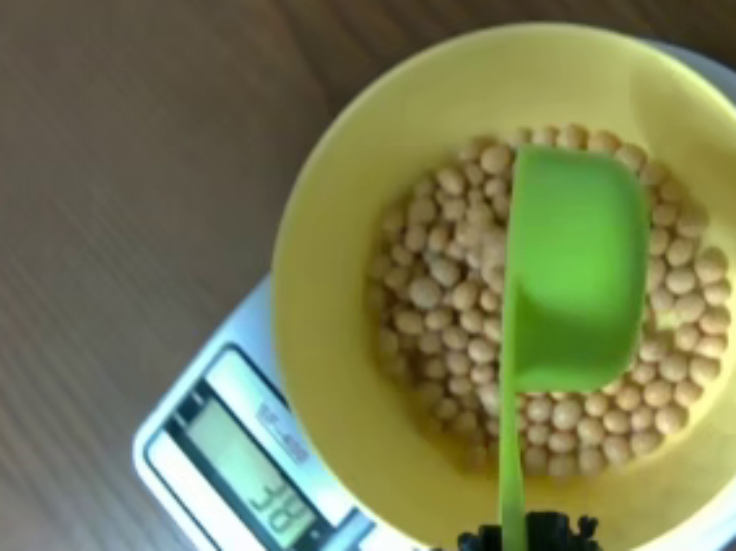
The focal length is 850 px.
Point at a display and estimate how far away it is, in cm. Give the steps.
Position in the image: (258, 484)
Endpoints: (197, 416), (302, 535)
Size in the image = sqrt((302 - 197)**2 + (535 - 416)**2) = 159 px
Real size ~ 5.2 cm
Depth = focal length * real size / size in the image = 850 * 5.2 / 159 = 27.8 cm
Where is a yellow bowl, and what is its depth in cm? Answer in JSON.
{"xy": [524, 74], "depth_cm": 20.0}
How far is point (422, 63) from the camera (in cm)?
19.0
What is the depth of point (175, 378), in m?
0.299
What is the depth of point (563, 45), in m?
0.187
